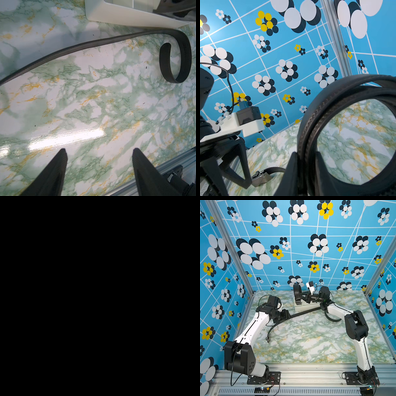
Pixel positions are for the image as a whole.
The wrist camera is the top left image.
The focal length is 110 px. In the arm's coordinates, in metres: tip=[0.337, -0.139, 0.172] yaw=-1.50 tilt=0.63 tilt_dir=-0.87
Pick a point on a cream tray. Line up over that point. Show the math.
Cream tray: pixel (122, 16)
Going straight down, the gripper lands at: (59, 110)
Offset right in the picture ≈ 0.121 m
Offset up in the picture ≈ 0.180 m
Picture right, in the arm's axes = (cos(yaw), sin(yaw)) = (cos(-1.50), sin(-1.50)) = (0.071, -0.997)
Picture up, in the arm's axes = (-sin(yaw), cos(yaw)) = (0.997, 0.071)
Move = offset right × picture right + offset up × picture up = 0.121 × (0.071, -0.997) + 0.180 × (0.997, 0.071) = (0.188, -0.108) m
Goal = tip + move = (0.337, -0.139) + (0.188, -0.108) = (0.525, -0.247) m
Length of the move = √(0.188² + (-0.108)²) = 0.217 m
Lined up already (within 0.02 m)? 0.217 ≥ 0.02, so no
